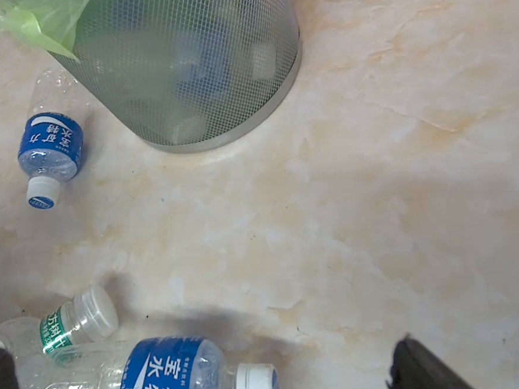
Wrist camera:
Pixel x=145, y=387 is 0.062m above the floor.
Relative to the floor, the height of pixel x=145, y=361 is 0.060m.
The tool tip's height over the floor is 0.200m.
